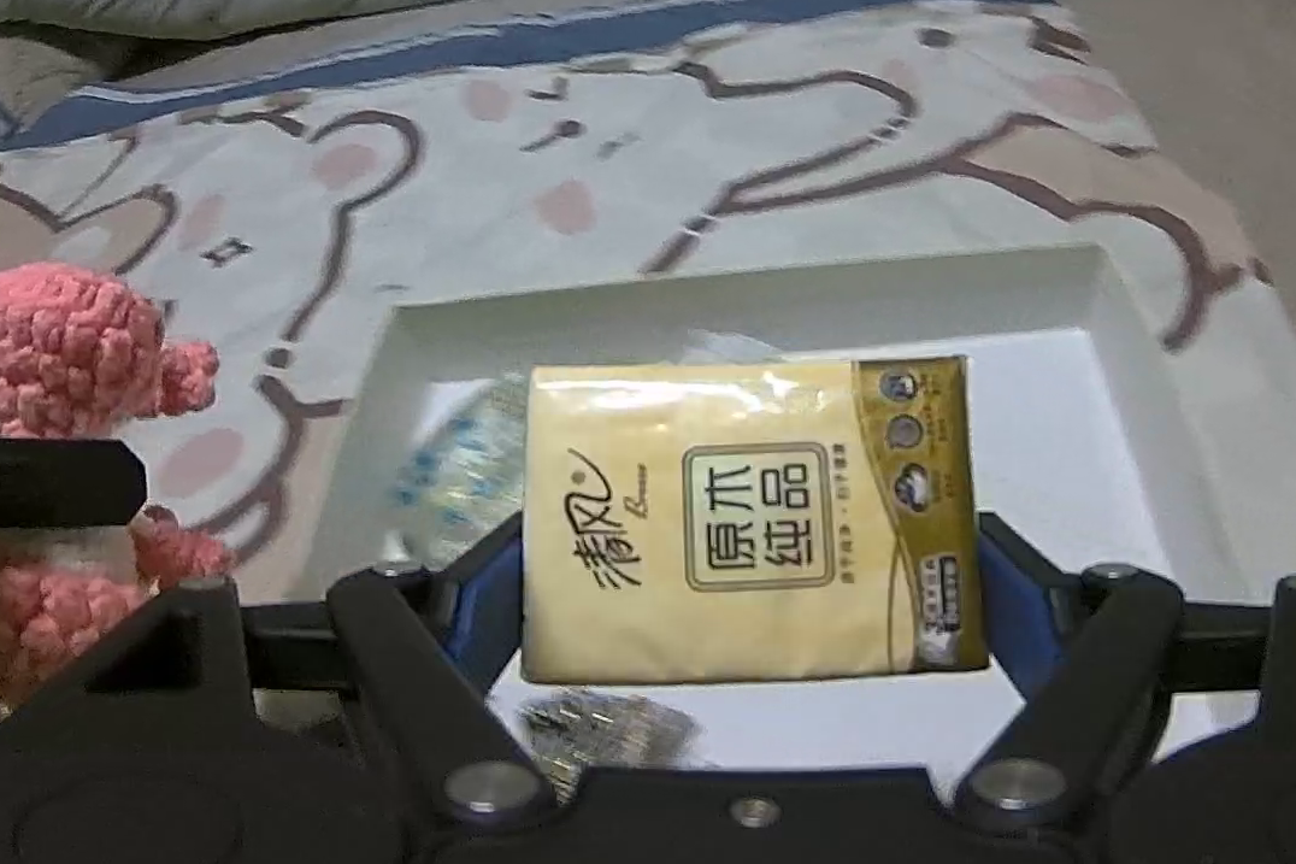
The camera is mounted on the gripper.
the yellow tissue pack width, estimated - 1.7 inches
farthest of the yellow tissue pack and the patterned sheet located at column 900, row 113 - the patterned sheet
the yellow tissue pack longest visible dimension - 2.4 inches
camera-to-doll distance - 5.7 inches
